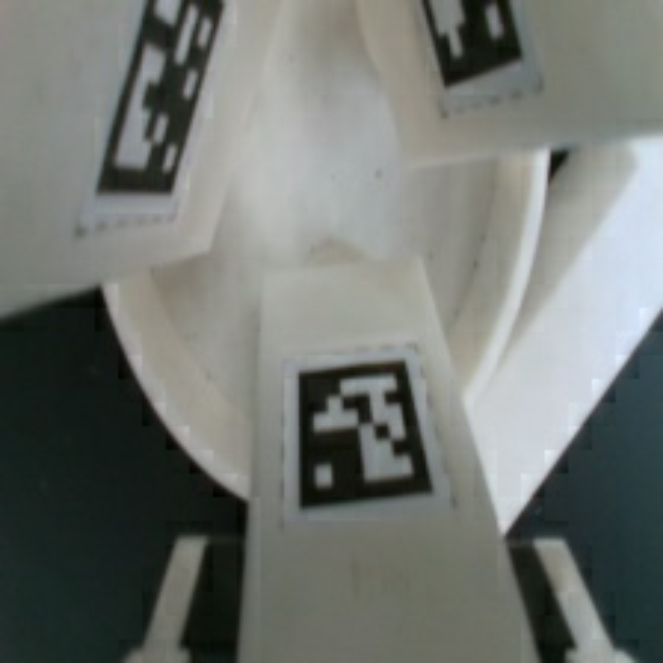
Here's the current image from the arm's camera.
Along the viewing direction, how far away is the spot at pixel 513,380?
Approximately 4.5 in.
From where the camera stands, is the spot at pixel 238,519 or the spot at pixel 626,152 closer?
The spot at pixel 626,152.
Work out how far the spot at pixel 522,534 is from the camera's viewpoint.
Approximately 6.0 in.
How far does the camera sit from the spot at pixel 36,451?
Approximately 5.6 in.
The spot at pixel 31,495 is how far from the spot at pixel 146,537?
Approximately 1.4 in.
How far does the camera sit from the spot at pixel 146,537?
Approximately 5.8 in.
